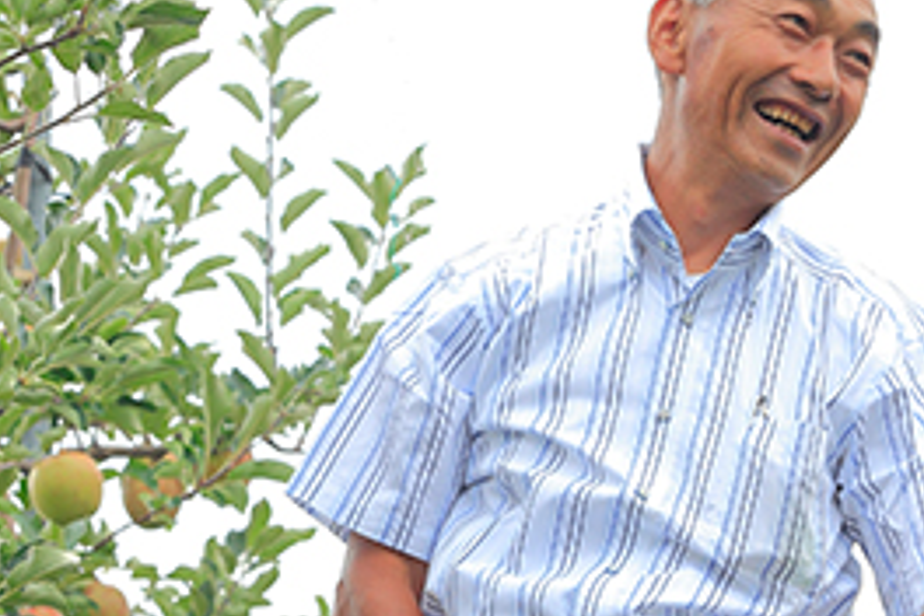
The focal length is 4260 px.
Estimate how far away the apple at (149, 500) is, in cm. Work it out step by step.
Endpoints: (122, 493), (184, 493)
Real size ≈ 6.2 cm
Size in the image = 184 - 122 = 62 px
Distance = focal length · real size / size in the image = 4260 · 6.2 / 62 = 426.0 cm
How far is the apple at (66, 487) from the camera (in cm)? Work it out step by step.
Endpoints: (28, 487), (103, 487)
Real size ≈ 7.3 cm
Size in the image = 103 - 28 = 75 px
Distance = focal length · real size / size in the image = 4260 · 7.3 / 75 = 414.6 cm
